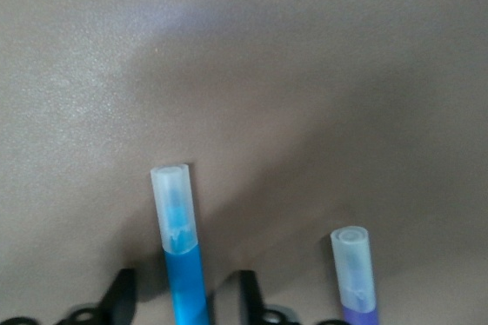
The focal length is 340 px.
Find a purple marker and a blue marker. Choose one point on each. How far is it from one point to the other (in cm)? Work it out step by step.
Purple marker: at (358, 278), depth ≈ 14.7 cm
Blue marker: at (189, 303), depth ≈ 14.8 cm
Gap across the image ≈ 7.5 cm
Depth gap = 14.8 - 14.7 = 0.1 cm
Distance = sqrt(gap across the image^2 + depth gap^2) = sqrt(7.5^2 + 0.1^2) = 7.5 cm
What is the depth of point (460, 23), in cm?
12.9
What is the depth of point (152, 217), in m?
0.150
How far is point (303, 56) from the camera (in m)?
0.133
